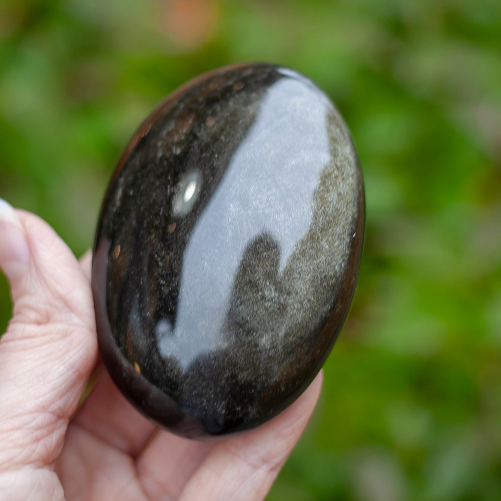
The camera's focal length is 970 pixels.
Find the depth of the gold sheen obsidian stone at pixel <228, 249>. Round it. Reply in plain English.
Approximately 22cm.
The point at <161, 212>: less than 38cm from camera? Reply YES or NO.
YES
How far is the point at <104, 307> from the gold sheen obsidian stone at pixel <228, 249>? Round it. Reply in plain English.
Around 3cm, point to point.
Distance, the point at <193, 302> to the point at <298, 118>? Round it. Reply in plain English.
That's roughly 5cm.
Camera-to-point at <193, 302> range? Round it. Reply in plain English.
About 22cm.
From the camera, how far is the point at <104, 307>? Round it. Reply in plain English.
I'd say 23cm.
